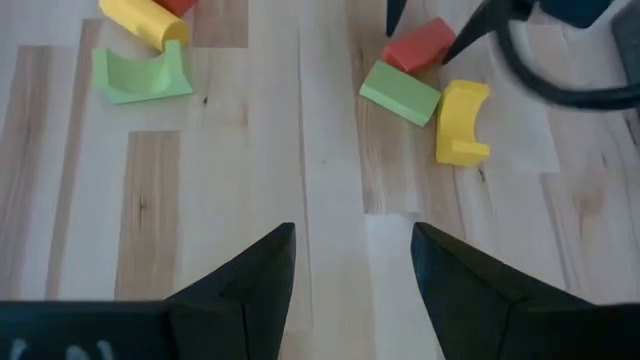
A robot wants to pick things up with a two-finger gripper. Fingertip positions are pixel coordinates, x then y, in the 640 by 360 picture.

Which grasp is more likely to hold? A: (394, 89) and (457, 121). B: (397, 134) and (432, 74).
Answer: B

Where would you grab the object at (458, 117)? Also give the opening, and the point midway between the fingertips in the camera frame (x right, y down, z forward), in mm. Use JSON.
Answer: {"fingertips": [[413, 133], [428, 79]], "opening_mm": 54, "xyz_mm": [80, -64, 270]}

